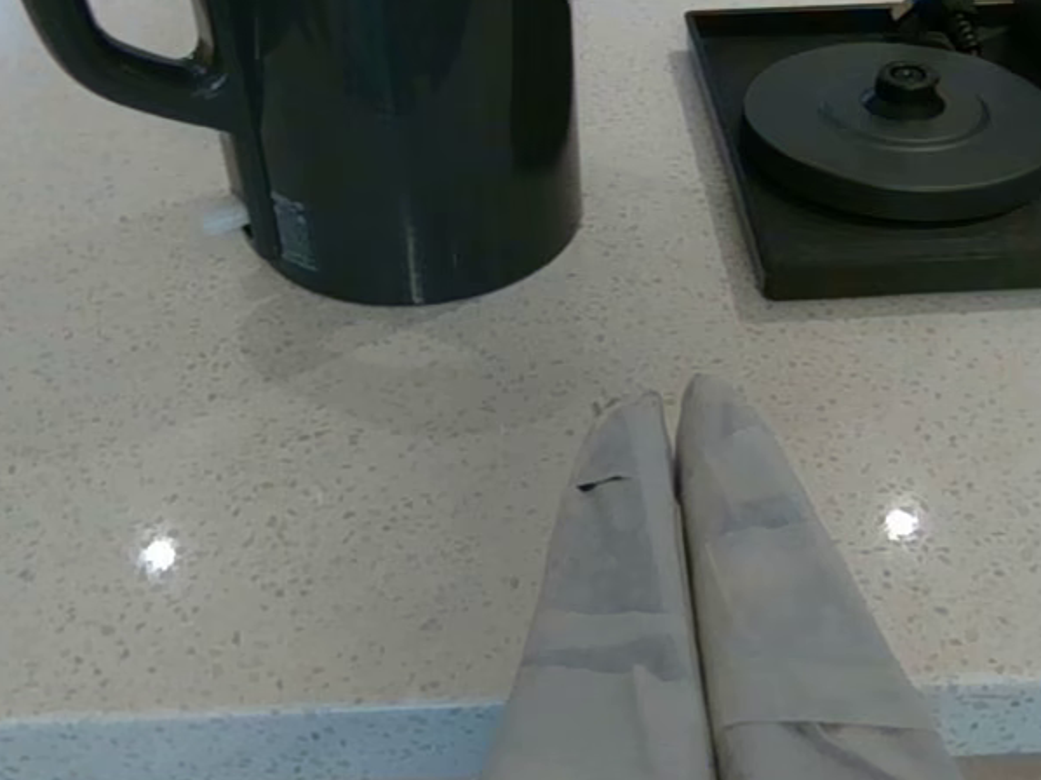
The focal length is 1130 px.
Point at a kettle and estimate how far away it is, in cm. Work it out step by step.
Position in the image: (392, 60)
Edge pixels: (72, 78), (575, 78)
Span in the image = 575 − 72 = 503 px
Physical span ≈ 17.0 cm
Depth = focal length × physical span ÷ span in the image = 1130 × 17.0 ÷ 503 = 38.2 cm
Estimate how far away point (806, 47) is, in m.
0.584
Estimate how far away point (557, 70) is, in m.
0.406
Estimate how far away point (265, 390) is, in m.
0.408
